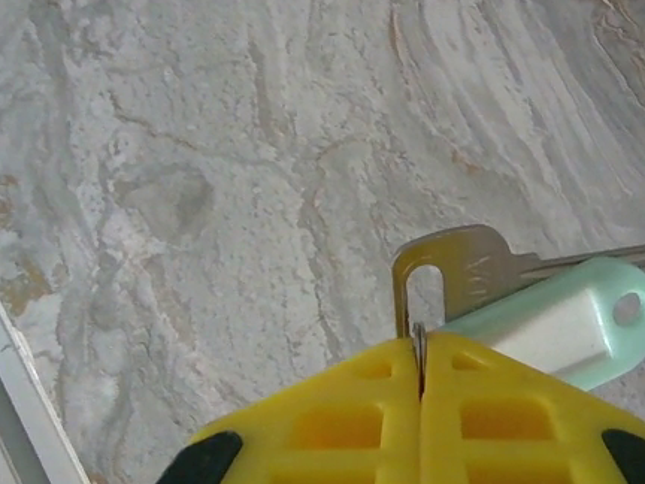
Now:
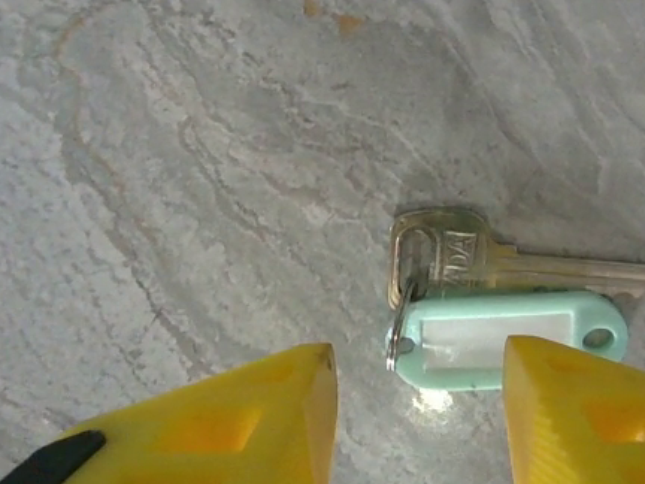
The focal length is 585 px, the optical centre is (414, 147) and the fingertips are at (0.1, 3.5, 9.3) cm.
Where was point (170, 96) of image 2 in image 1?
[371, 189]
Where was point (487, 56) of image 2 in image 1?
[539, 194]
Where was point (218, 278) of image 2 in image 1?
[367, 298]
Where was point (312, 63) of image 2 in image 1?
[450, 184]
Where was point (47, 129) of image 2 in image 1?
[297, 196]
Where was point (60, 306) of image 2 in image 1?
[260, 304]
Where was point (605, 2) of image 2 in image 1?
[598, 177]
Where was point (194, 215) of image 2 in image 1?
[364, 257]
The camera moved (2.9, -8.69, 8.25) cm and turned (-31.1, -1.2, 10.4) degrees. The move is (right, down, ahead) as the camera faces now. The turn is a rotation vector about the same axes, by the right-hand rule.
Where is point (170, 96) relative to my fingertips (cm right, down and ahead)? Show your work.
In image 1: (371, 189)
Lens distortion: small
With the camera's turn undone = (371, 189) rotated by (31.1, 1.2, -10.4) degrees = (357, -141)
Parallax in y = -141 - 96 = -237 px
Pixels from centre = -141 - 147 = -288 px
Depth = (focal length · move down - pixels from centre · move ahead) / parallax = (585 · (-8.69) - (-288) · 8.25) / (-237) = (-5083.65 - (-2376)) / (-237) = -2707.65 / (-237) = 11.4 cm
Right of the camera = (x - centre x) · depth / focal length = (170 - 414) · 11.4 / 585 = -4.8 cm
Down from the camera = (y - centre y) · depth / focal length = (96 - 147) · 11.4 / 585 = -1.0 cm
Offset = (right, down, depth) - fingertips = (-4.8, -1.0, 11.4) - (0.1, 3.5, 9.3) = (-4.9, -4.5, 2.1) cm
Between the fingers? no
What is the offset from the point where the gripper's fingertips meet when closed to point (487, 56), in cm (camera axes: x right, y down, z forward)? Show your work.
In image 1: (539, 194)
Lens distortion: small
With the camera's turn undone = (539, 194) rotated by (31.1, 1.2, -10.4) degrees = (544, -173)
Parallax in y = -173 - 56 = -229 px
Pixels from centre = -173 - 147 = -320 px
Depth = (focal length · move down - pixels from centre · move ahead) / parallax = (585 · (-8.69) - (-320) · 8.25) / (-229) = (-5083.65 - (-2640)) / (-229) = -2443.65 / (-229) = 10.7 cm
Right of the camera = (x - centre x) · depth / focal length = (487 - 414) · 10.7 / 585 = 1.3 cm
Down from the camera = (y - centre y) · depth / focal length = (56 - 147) · 10.7 / 585 = -1.7 cm
Offset = (right, down, depth) - fingertips = (1.3, -1.7, 10.7) - (0.1, 3.5, 9.3) = (1.2, -5.2, 1.4) cm
Between the fingers? no
